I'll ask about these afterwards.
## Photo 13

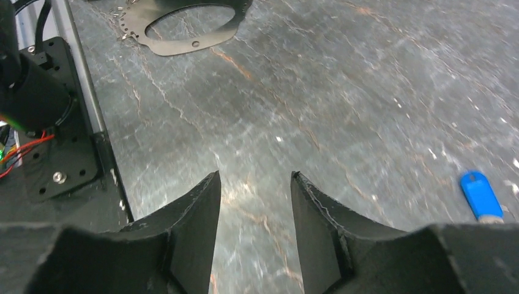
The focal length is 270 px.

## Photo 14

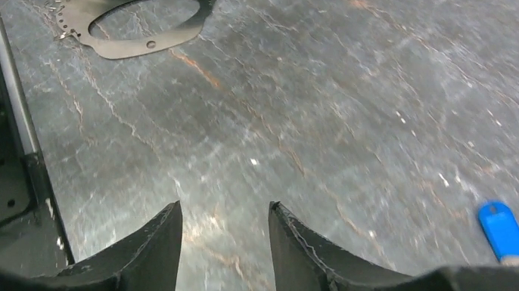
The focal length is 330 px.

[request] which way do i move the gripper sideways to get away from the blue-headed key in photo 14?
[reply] left
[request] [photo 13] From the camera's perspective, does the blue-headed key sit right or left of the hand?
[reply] right
